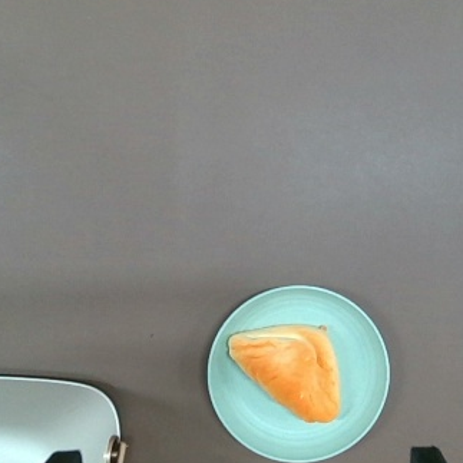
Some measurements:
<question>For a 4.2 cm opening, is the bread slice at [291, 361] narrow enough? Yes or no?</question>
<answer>No</answer>
